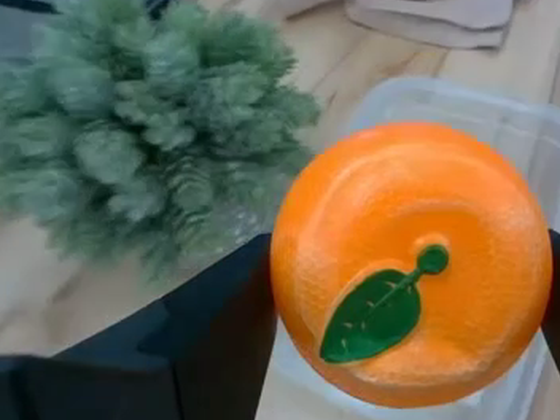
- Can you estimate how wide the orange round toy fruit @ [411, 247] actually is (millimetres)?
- Around 48 millimeters across.
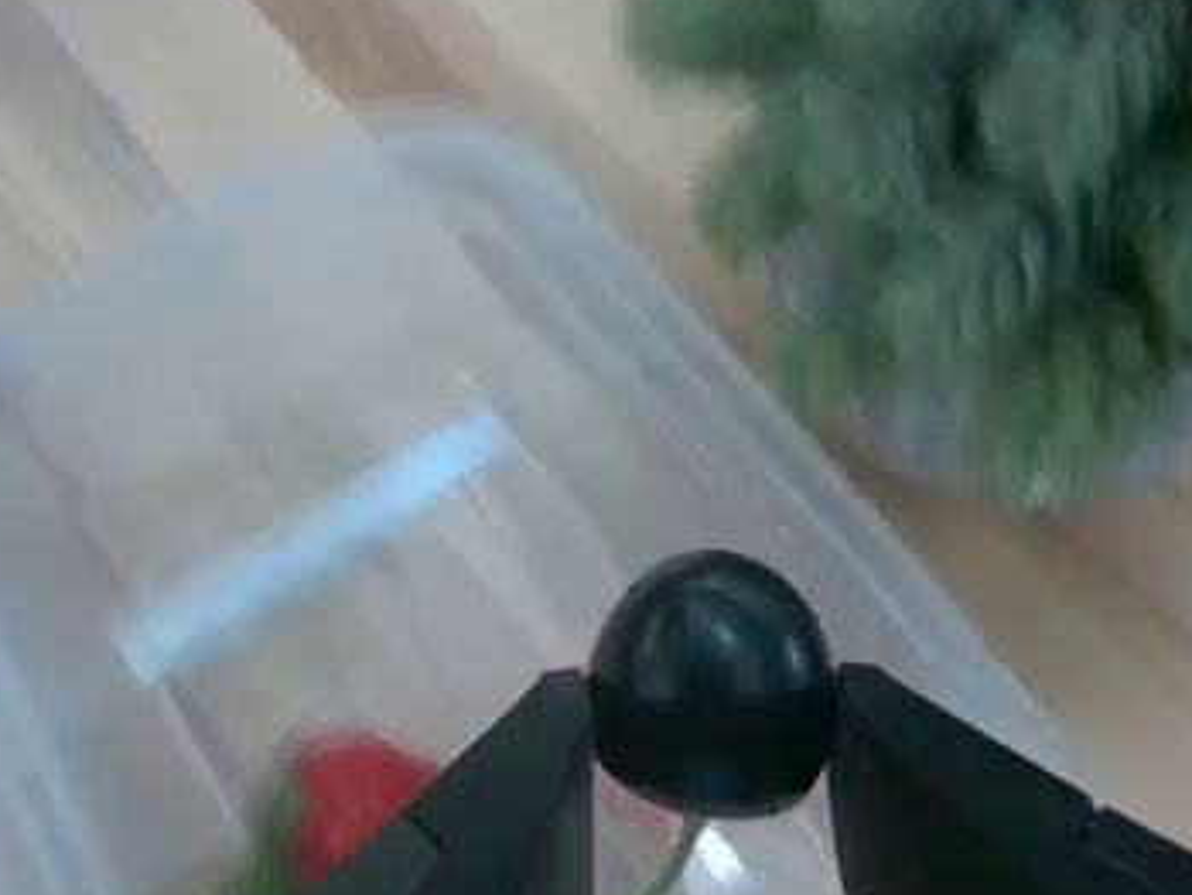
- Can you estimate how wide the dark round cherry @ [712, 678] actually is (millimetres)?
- Around 23 millimeters across.
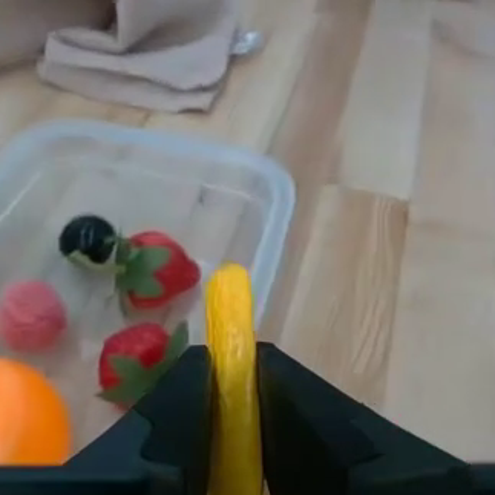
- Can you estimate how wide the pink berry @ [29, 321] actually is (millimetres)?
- Around 28 millimeters across.
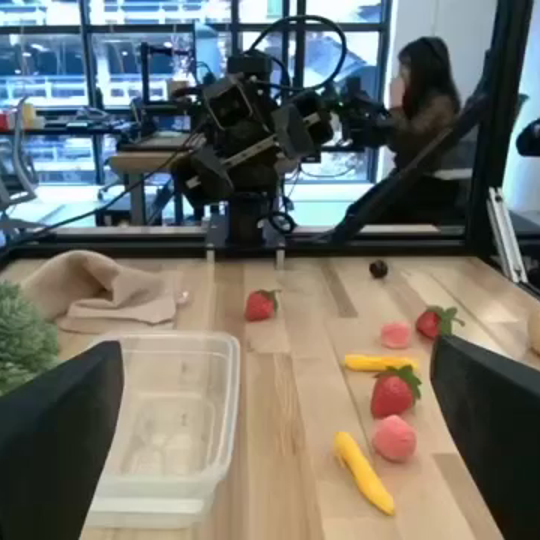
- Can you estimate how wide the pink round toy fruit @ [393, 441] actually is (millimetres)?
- Around 30 millimeters across.
